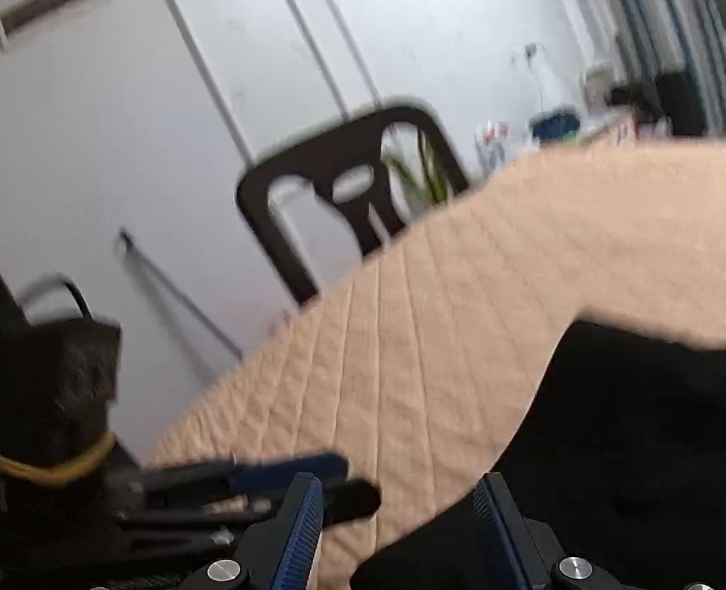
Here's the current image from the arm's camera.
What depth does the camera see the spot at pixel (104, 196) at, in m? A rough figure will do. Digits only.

1.17

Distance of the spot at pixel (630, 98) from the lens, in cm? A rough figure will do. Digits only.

282

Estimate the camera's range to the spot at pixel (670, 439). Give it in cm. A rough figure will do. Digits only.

13

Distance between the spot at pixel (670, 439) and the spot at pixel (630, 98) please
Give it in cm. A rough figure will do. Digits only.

376

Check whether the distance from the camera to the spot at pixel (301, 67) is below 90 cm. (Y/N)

N

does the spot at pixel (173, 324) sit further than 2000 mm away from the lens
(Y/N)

N

